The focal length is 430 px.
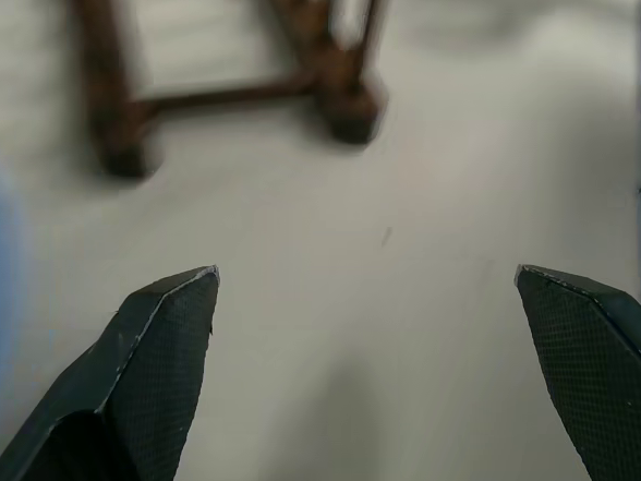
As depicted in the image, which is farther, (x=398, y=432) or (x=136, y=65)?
(x=136, y=65)

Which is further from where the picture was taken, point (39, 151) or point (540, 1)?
point (540, 1)

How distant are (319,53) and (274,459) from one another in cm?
16.7

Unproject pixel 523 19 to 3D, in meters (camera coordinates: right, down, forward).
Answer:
(0.140, -0.153, 0.290)

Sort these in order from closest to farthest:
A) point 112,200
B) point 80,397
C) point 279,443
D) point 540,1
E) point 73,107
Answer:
point 80,397, point 279,443, point 112,200, point 73,107, point 540,1

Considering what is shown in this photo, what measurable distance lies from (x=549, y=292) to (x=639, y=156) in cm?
18.5

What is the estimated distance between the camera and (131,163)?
15.6cm

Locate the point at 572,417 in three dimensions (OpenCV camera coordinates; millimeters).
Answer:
(47, 33, 77)

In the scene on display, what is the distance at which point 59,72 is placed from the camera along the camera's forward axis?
197 mm

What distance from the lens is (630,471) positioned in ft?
0.203

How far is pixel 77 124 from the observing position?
0.178 meters

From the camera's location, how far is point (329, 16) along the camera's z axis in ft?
0.686

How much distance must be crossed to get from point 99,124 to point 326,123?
0.093 metres

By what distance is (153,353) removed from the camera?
2.65 inches

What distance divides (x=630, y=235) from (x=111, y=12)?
250 mm

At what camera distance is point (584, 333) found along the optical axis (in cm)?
7.3

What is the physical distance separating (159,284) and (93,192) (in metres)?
0.097

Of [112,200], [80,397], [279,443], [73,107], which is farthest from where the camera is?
[73,107]

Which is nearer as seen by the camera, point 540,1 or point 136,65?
point 136,65

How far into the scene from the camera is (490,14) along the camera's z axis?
28.6 cm

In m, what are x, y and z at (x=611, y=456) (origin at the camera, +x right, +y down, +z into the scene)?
(0.046, 0.034, 0.066)

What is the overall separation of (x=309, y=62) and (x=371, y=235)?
87 mm

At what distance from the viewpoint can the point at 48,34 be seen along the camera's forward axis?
0.214 m
